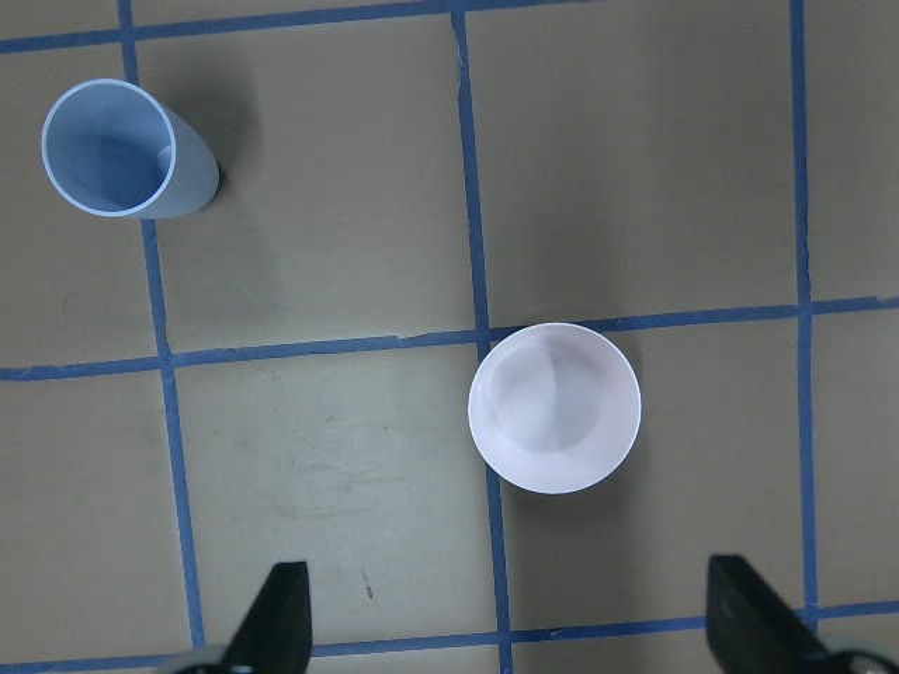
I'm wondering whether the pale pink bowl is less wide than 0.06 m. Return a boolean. false
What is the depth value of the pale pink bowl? 0.48 m
